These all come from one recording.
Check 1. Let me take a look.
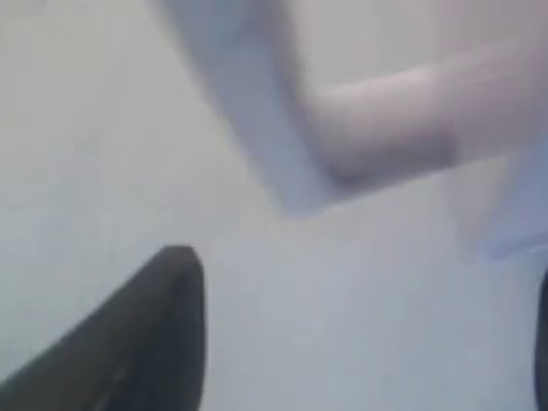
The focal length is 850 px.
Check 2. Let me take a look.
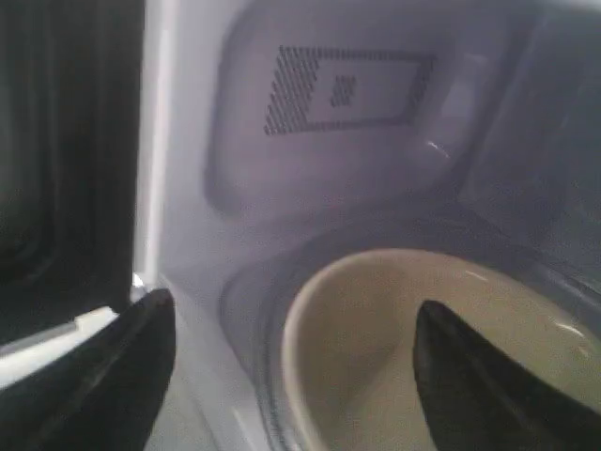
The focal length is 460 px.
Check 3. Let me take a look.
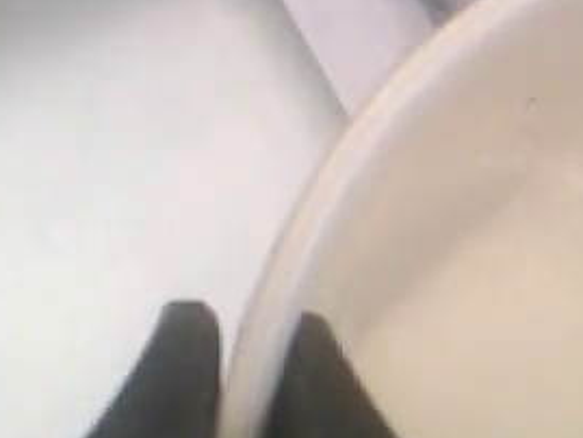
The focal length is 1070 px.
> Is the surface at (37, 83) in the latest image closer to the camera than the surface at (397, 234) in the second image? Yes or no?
Yes
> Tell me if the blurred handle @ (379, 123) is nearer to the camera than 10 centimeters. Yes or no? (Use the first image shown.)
No
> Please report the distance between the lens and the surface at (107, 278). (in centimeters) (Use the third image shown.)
24.9 centimeters
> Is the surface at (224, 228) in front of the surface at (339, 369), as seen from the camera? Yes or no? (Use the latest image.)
No
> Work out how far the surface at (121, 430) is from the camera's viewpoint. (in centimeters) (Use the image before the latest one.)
8.5 centimeters
